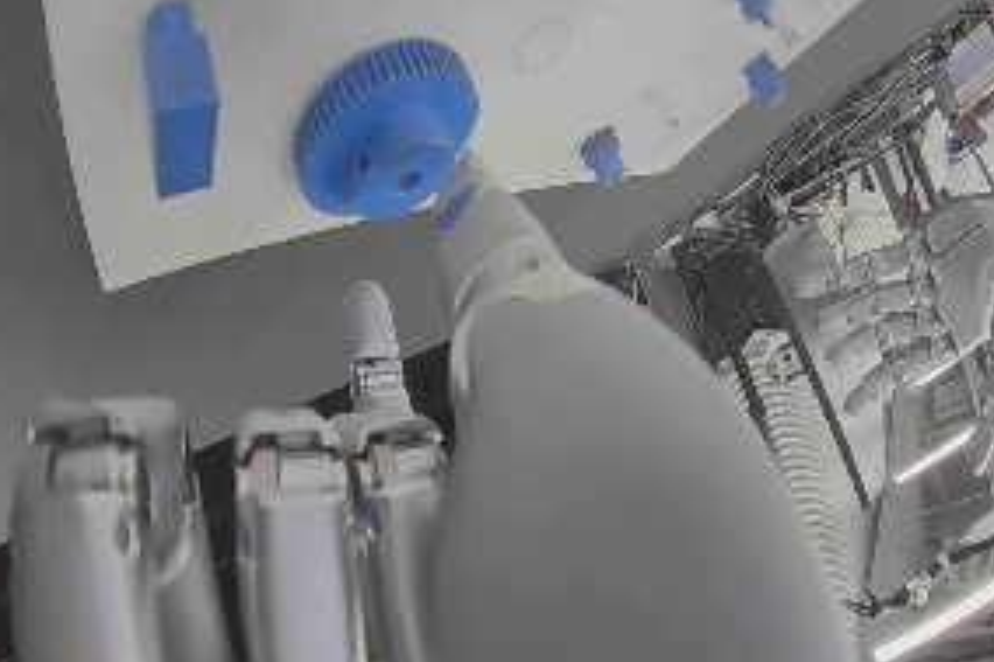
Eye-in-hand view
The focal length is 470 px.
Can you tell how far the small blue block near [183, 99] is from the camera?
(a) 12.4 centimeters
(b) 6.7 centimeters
b
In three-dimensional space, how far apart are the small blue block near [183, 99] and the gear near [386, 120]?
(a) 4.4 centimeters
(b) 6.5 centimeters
b
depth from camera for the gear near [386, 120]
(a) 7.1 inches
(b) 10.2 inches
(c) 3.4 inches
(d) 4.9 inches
d
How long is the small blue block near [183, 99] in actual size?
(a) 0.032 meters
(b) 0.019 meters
a
